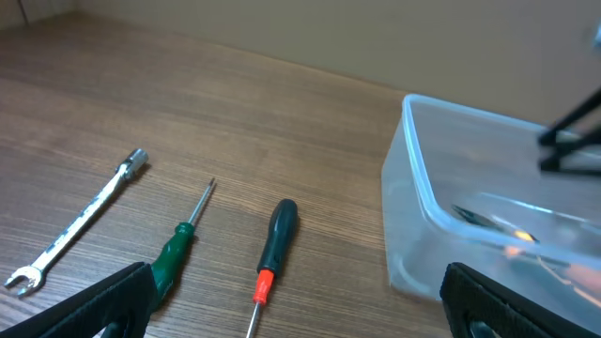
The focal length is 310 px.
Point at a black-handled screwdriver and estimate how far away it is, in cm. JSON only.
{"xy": [285, 216], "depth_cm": 26.9}
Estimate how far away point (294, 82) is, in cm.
51.7
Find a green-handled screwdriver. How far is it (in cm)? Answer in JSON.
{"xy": [167, 263], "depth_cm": 22.0}
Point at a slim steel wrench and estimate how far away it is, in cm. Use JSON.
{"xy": [32, 272], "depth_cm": 20.5}
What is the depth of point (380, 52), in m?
0.55
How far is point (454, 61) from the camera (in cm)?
53.2
